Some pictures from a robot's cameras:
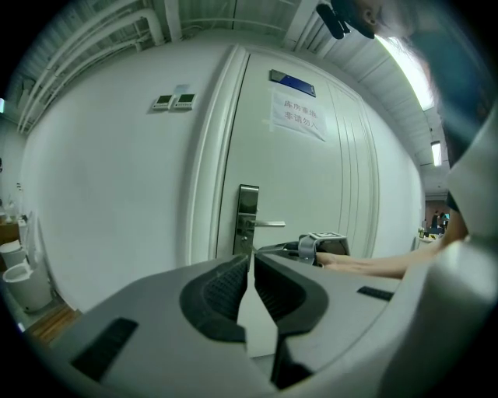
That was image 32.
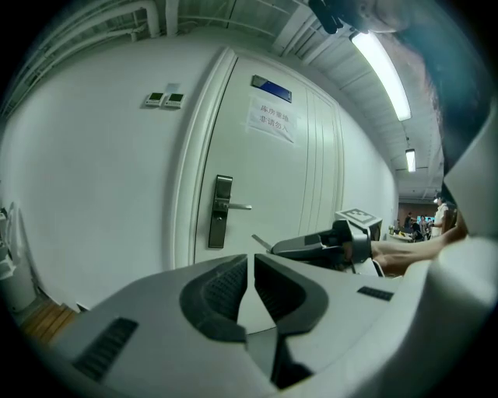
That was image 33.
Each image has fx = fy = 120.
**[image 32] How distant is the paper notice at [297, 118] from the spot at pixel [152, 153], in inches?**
about 25.9in

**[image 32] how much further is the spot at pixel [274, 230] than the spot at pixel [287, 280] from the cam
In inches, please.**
about 14.9in

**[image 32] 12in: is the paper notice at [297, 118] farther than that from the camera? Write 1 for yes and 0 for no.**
1

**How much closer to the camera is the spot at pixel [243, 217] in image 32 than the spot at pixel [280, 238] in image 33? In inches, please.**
8.9in

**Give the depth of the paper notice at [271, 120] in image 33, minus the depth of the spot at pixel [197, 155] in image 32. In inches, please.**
8.7in

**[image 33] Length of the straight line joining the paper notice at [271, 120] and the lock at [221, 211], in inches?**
about 22.6in

